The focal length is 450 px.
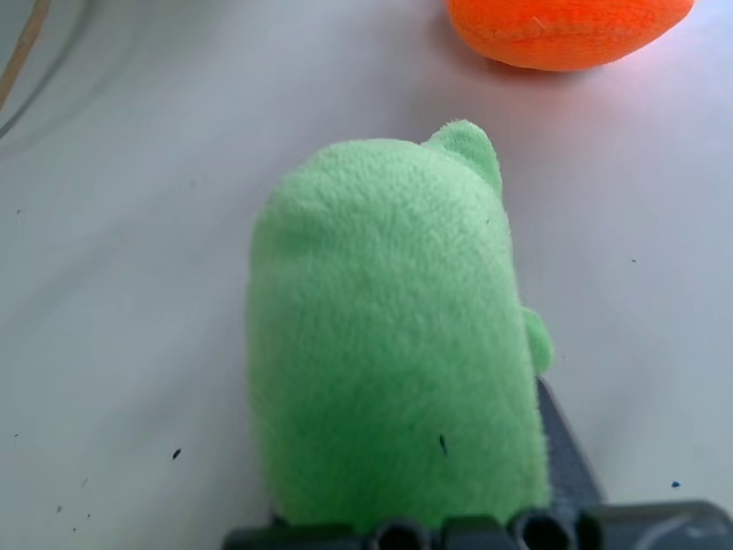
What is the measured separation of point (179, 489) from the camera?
0.104 metres

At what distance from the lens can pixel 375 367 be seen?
0.216ft

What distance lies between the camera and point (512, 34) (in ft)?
0.439

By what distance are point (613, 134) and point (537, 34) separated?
44 millimetres

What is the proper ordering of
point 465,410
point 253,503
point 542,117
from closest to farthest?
point 465,410, point 253,503, point 542,117

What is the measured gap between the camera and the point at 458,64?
6.17 inches

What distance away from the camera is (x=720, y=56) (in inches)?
6.39

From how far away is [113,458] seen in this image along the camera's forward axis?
0.347 feet

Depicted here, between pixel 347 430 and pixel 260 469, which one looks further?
pixel 260 469

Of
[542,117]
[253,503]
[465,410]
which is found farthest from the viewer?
[542,117]

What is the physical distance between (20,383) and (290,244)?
0.089 meters

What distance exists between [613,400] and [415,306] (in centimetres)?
8.1

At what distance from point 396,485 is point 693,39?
0.194 m

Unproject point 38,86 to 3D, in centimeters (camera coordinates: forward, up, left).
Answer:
(14.7, 6.3, 10.8)

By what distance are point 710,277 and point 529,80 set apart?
8.5 cm

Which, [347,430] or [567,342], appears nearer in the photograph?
[347,430]

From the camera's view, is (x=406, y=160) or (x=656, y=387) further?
(x=656, y=387)

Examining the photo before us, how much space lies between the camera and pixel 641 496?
10.9 centimetres

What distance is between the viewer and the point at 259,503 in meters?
0.104

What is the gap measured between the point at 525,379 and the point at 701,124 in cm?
13.9

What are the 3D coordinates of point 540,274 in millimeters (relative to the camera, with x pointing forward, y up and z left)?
(129, 0, -51)

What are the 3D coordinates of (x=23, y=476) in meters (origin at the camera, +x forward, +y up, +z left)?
(0.103, -0.047, 0.079)

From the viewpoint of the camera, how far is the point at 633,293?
0.421 ft
